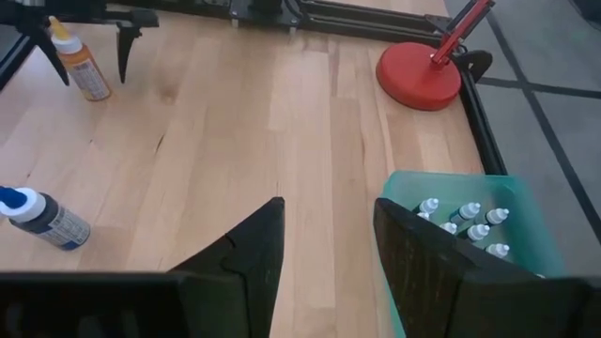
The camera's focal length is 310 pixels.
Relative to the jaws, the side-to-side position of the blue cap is 25.0 cm to the left.
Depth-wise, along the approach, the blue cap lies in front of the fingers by 13.2 cm.
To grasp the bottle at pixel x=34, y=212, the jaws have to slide left.
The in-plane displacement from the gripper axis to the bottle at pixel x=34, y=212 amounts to 24.3 cm to the left and 7.3 cm down.
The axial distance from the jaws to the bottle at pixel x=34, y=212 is 13.8 cm.
